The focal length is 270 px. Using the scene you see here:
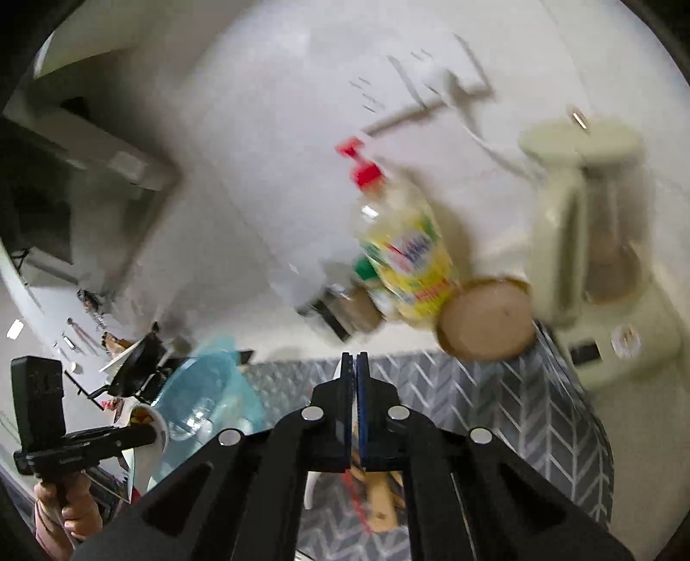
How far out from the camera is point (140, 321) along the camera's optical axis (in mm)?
1017

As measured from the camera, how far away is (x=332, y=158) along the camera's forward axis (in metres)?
0.34

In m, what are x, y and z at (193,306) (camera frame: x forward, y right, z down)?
(0.711, -0.489, 0.040)

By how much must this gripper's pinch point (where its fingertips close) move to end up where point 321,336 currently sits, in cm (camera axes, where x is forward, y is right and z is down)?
(31.7, -5.4, 3.7)

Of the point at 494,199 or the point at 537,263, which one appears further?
the point at 494,199

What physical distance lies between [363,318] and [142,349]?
0.82 metres

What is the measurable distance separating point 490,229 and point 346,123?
0.821ft

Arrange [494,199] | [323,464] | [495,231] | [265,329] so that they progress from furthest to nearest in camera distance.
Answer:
[265,329]
[495,231]
[494,199]
[323,464]

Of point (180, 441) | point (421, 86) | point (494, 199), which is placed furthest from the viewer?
point (180, 441)

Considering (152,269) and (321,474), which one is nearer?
(321,474)

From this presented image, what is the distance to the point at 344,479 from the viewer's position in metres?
0.25

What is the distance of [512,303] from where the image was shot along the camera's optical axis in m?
0.30

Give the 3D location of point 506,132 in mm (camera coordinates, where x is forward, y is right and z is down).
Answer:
(242, 194, -201)

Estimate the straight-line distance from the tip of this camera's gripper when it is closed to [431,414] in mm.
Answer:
187

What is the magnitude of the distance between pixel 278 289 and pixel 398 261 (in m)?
0.19

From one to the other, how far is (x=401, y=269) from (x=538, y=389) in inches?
8.33

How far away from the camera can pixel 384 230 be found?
0.29m

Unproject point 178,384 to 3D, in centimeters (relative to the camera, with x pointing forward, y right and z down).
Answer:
(43.2, -35.4, 18.5)

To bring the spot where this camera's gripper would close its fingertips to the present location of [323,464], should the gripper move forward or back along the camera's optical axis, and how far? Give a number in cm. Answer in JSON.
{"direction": "back", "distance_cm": 6.3}

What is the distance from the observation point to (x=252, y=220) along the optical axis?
44.5 cm

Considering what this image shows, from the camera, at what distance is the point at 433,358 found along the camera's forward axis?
31.9cm

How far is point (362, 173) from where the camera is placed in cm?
27.4

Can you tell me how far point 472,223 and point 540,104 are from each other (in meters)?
0.21

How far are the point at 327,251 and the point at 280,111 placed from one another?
0.25m

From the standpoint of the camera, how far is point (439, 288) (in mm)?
330

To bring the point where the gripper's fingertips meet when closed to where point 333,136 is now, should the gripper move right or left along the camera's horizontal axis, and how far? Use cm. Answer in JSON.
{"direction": "left", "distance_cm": 2.6}

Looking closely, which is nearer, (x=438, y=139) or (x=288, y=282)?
(x=438, y=139)
